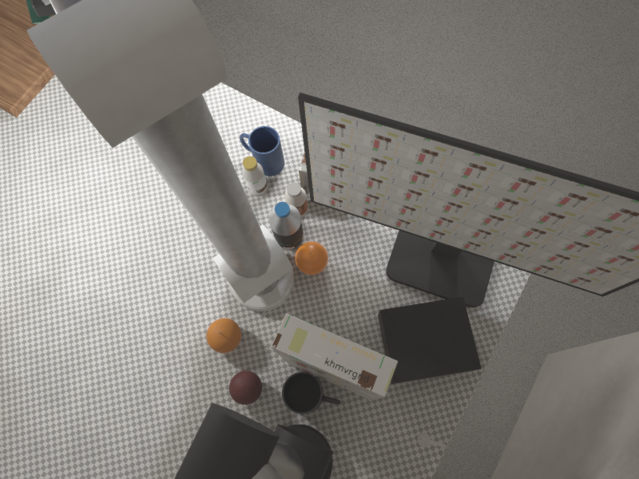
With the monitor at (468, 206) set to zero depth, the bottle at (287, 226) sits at 181 millimetres.
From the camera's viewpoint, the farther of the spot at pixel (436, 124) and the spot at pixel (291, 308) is the spot at pixel (436, 124).
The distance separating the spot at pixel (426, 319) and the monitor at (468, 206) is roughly 285 millimetres.
